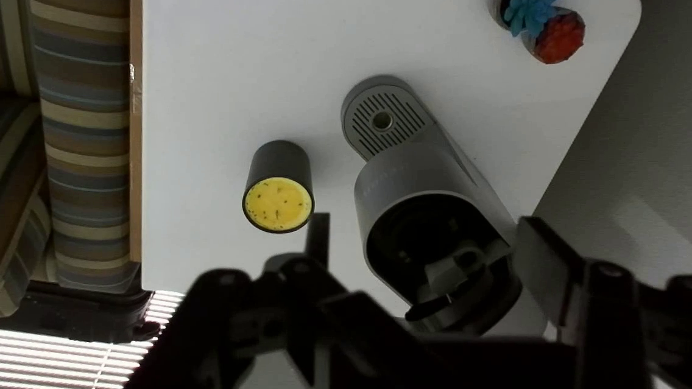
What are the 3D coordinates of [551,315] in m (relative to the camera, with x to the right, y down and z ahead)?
(0.063, 0.037, 0.138)

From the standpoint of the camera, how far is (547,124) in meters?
0.645

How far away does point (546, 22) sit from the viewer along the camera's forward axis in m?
0.494

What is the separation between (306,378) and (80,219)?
73.9 centimetres

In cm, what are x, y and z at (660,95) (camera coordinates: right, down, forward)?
(49.6, -15.6, 70.3)

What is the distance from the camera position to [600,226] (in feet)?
2.579

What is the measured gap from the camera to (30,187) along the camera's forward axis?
70.6 cm

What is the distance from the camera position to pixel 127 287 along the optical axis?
0.836m

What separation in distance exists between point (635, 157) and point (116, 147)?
2.715ft

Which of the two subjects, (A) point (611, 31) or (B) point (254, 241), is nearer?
(A) point (611, 31)

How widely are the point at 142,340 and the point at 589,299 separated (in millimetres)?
1266

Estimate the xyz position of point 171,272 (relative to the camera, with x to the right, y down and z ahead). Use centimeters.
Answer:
(-29.0, 12.9, 74.4)

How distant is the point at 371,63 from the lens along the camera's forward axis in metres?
0.577

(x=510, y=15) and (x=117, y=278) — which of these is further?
(x=117, y=278)

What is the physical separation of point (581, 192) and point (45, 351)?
131.6 centimetres

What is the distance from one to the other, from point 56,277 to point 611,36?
95.4cm

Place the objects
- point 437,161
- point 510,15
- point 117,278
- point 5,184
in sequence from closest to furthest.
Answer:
point 437,161 → point 510,15 → point 5,184 → point 117,278

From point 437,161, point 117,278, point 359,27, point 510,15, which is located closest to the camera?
point 437,161

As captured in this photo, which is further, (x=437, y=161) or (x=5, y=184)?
(x=5, y=184)

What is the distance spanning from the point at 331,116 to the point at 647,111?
1.710 feet

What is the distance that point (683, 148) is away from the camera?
0.666 metres

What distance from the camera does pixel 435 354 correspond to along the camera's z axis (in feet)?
0.278

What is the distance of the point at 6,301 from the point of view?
0.648m
